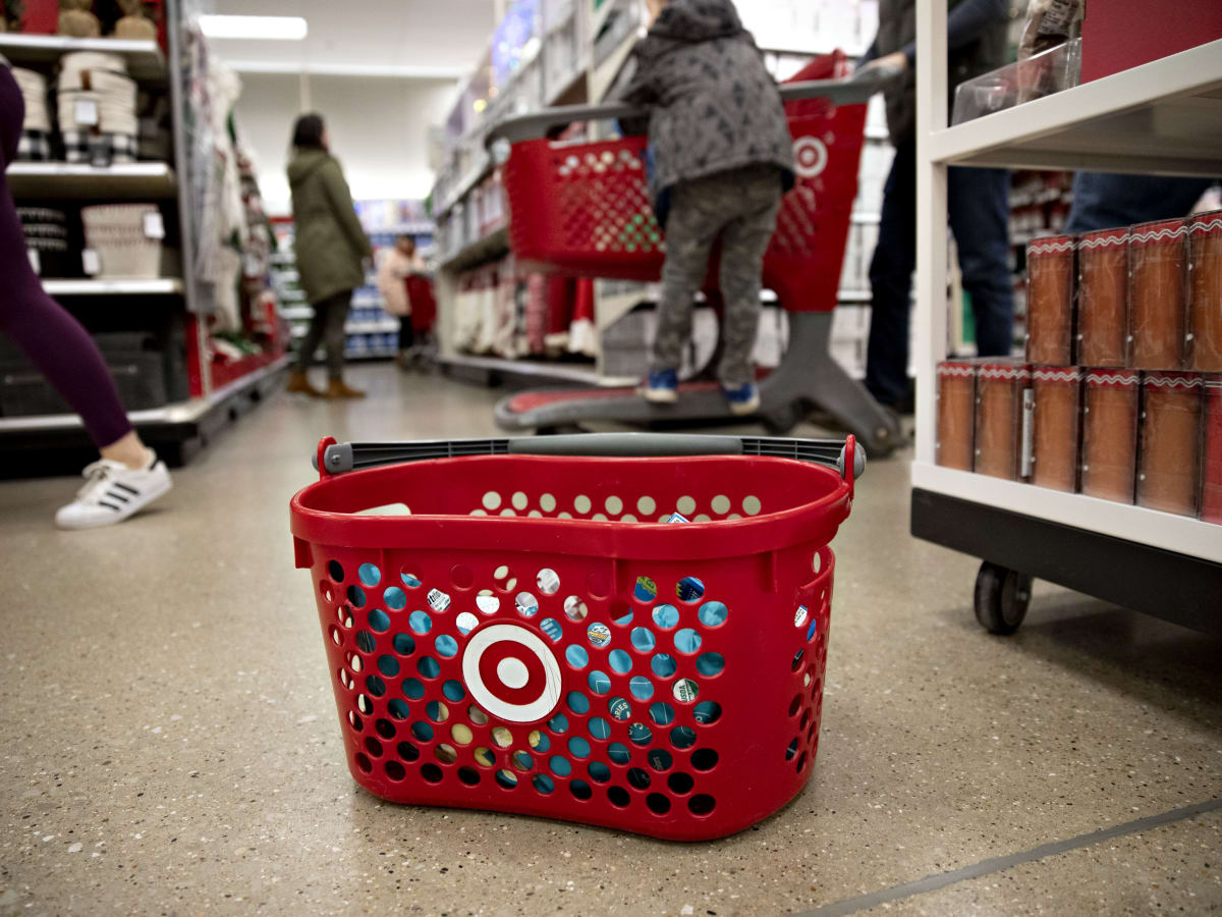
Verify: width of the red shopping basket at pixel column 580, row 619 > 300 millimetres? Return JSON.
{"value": true}
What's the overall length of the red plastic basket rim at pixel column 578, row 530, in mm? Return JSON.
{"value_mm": 433}
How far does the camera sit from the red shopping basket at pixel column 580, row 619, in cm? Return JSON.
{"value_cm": 95.1}
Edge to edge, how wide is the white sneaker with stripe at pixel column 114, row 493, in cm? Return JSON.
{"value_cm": 11.8}
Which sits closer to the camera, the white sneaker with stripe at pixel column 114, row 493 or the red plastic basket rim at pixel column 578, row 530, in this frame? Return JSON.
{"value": "red plastic basket rim"}
